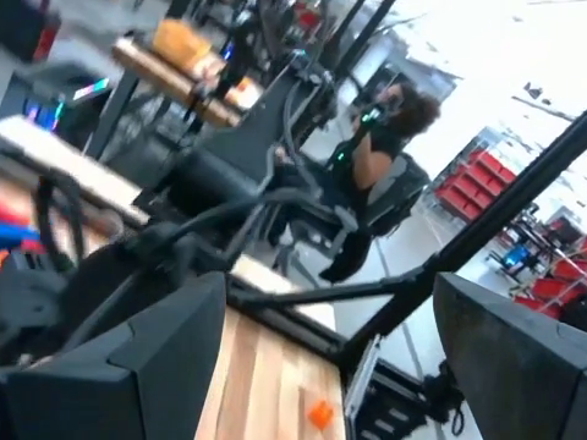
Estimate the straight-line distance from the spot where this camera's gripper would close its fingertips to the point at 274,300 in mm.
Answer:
611

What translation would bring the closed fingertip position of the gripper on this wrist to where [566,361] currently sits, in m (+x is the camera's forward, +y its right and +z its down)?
(-0.048, 0.032, 0.002)

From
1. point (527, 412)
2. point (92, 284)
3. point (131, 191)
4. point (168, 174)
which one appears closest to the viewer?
point (527, 412)

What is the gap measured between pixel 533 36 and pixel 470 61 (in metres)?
0.693

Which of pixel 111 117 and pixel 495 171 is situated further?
pixel 495 171

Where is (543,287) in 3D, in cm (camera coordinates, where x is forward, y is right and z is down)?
(428.1, 274.2, 74.4)

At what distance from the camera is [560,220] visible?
4.735 metres

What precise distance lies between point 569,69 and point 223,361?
5422 mm

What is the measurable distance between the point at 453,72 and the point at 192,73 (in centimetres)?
406.5

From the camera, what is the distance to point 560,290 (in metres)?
4.144

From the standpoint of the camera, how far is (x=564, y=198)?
4775 millimetres

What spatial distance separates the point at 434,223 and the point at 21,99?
4.673 m

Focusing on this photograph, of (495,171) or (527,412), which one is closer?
(527,412)

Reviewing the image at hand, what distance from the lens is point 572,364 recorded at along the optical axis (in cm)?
6.0

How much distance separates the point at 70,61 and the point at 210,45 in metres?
0.678

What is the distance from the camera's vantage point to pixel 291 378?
662mm

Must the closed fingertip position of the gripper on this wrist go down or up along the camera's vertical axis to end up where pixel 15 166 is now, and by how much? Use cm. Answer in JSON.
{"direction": "up", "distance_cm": 10.4}

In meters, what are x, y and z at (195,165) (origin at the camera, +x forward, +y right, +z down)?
(0.314, -0.078, -0.043)

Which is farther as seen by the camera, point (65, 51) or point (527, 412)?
point (65, 51)

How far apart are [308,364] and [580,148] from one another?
0.553m

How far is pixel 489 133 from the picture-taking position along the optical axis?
4929 mm

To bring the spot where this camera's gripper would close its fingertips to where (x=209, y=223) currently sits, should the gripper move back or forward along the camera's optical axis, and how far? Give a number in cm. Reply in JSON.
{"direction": "forward", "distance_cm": 16.8}

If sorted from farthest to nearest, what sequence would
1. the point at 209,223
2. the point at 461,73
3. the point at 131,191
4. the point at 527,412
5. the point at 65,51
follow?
the point at 461,73 → the point at 65,51 → the point at 131,191 → the point at 209,223 → the point at 527,412

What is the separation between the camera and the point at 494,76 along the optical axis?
15.524 feet

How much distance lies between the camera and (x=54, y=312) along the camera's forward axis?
251 millimetres

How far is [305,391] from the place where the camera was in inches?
25.87

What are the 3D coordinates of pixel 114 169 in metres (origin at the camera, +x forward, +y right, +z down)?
(2.093, -0.945, -0.268)
